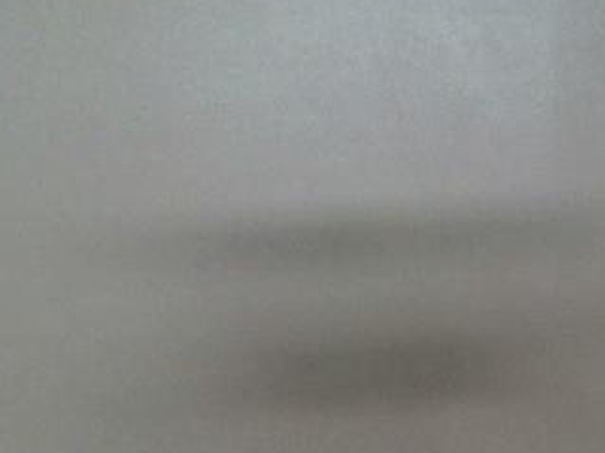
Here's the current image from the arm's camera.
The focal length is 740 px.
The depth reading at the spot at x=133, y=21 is 467 mm.
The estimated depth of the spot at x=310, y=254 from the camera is 474 mm.
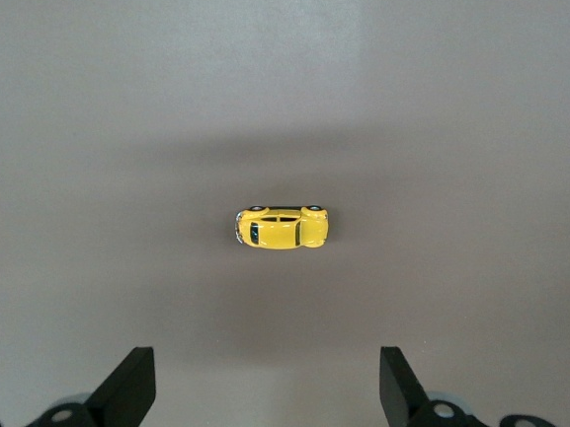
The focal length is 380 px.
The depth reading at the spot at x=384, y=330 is 522 mm.
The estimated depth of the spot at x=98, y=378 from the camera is 531 mm.
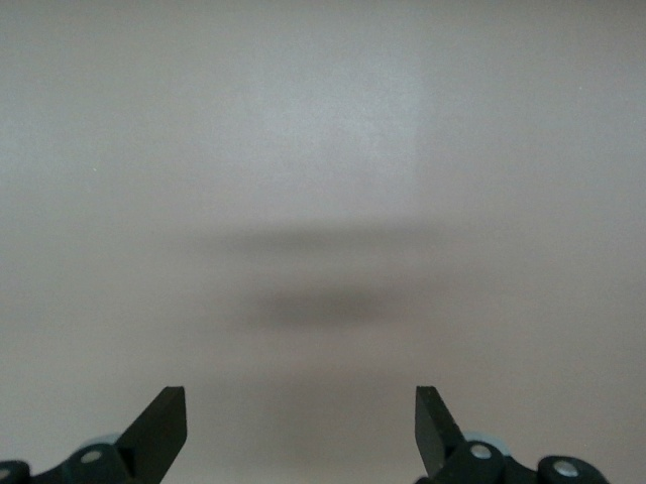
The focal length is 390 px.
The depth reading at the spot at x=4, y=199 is 472 mm.
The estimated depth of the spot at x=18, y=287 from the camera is 493 mm.
